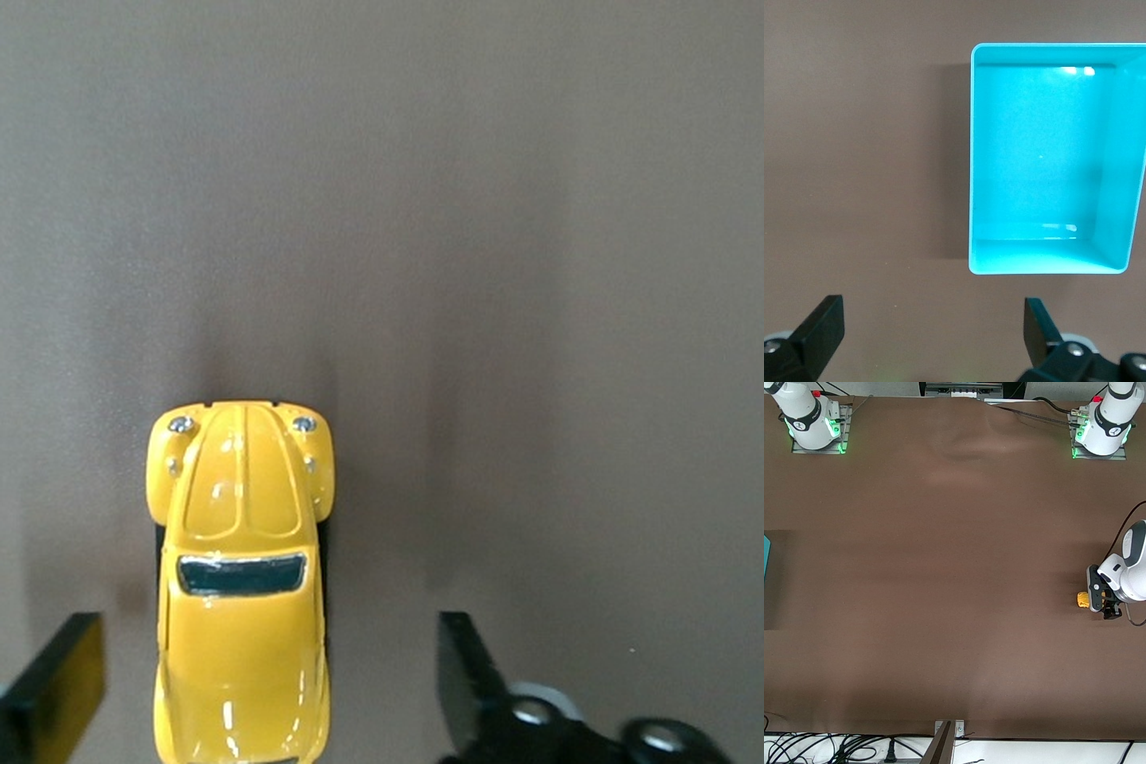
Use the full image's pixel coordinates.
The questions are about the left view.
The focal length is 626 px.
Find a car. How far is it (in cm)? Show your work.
Position in the image: (243, 589)
Opposite edges: (158, 586), (322, 586)
Span in pixels = 322 - 158 = 164 px
True span ~ 3.8 cm
Depth = focal length * true span / span in pixels = 626 * 3.8 / 164 = 14.5 cm
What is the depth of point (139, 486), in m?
0.170
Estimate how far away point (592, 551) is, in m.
0.186
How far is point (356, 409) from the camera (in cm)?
17.6
